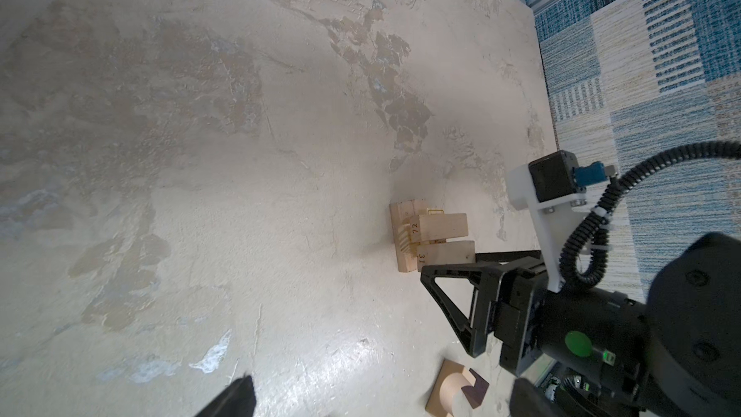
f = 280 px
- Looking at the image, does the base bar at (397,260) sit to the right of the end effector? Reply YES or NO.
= YES.
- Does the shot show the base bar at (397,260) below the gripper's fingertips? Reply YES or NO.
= NO.
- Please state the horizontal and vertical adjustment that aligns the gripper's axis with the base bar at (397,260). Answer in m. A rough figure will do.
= right by 0.02; down by 0.11
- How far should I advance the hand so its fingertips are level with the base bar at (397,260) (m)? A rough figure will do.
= 0.20
